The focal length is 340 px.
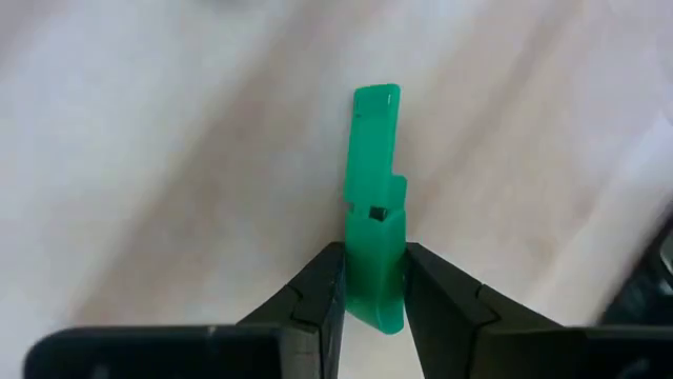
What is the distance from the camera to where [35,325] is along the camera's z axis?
88 millimetres

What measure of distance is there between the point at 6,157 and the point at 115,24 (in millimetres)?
41

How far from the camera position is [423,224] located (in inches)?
4.62

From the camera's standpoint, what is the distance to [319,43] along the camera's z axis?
3.77 inches

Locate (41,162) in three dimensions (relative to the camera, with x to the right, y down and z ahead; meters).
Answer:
(-0.073, -0.007, 0.082)

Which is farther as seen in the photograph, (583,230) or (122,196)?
(583,230)

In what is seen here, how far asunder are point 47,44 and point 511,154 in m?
0.14

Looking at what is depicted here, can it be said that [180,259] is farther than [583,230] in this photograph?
No

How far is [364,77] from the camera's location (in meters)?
0.10

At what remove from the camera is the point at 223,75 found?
0.296 feet

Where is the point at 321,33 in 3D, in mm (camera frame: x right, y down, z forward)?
(-5, -45, 95)

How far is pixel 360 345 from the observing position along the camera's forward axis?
119mm

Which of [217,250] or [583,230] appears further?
[583,230]

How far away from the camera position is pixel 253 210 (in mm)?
99

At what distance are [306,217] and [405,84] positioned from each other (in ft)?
0.17

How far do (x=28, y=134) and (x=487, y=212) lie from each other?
13.7cm

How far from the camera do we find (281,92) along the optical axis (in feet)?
0.31

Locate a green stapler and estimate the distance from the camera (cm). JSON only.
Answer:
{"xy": [375, 180], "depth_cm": 9.4}
